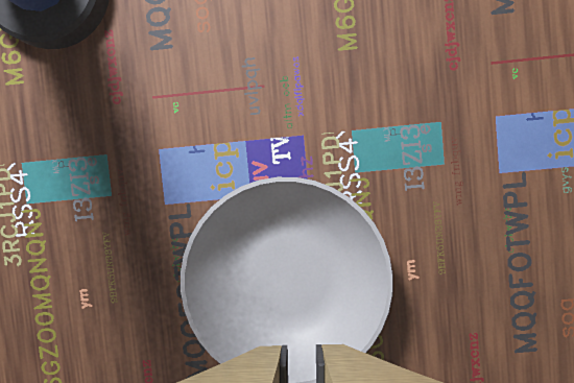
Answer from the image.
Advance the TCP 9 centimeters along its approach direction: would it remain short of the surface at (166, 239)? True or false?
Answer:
true
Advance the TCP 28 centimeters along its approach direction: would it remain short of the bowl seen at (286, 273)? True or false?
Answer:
false
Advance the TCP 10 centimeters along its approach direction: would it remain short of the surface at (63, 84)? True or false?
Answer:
true
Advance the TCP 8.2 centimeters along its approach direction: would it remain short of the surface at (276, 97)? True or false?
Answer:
true
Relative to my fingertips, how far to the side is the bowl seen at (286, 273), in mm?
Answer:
Around 11 millimeters left.
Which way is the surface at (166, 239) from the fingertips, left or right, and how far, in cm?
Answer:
About 10.3 centimeters left, I think.
